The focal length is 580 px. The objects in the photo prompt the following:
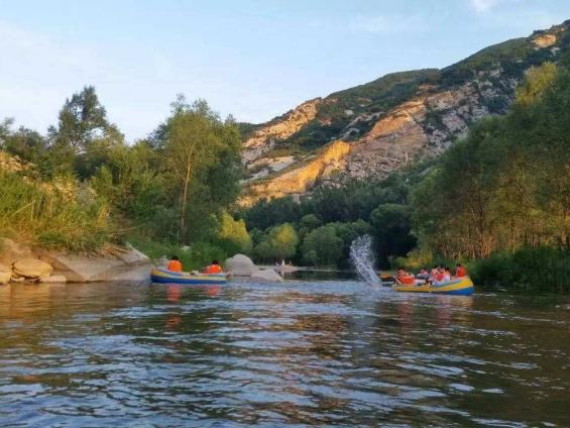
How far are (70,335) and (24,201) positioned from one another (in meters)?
17.5

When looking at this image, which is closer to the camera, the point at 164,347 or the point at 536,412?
the point at 536,412

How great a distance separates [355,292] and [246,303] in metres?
10.0

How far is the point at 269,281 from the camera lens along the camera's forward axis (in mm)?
37698

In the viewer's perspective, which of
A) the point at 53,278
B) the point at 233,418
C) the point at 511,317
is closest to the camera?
the point at 233,418

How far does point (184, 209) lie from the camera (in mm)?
49173

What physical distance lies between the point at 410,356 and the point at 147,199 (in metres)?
36.6

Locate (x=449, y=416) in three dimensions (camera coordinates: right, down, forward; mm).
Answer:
(1711, 2105, 5972)

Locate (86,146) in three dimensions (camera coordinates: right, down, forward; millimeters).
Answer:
(-19146, -6477, 57286)

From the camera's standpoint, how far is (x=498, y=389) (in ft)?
23.9

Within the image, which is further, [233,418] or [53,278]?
[53,278]

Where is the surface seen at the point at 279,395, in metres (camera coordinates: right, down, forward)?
(-0.06, 2.11, 6.79)

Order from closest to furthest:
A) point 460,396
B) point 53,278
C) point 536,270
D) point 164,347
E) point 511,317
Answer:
point 460,396 < point 164,347 < point 511,317 < point 53,278 < point 536,270

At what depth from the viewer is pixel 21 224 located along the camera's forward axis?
26405 millimetres

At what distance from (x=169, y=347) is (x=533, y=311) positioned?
518 inches

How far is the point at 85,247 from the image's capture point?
28.9 metres

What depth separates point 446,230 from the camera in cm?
6321

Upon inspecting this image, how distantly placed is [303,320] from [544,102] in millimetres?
25873

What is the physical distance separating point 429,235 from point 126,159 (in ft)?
125

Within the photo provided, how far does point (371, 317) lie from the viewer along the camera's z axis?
52.7 ft

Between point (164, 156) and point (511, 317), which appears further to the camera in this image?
point (164, 156)

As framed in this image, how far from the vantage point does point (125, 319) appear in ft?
45.8

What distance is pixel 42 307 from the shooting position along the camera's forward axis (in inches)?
619
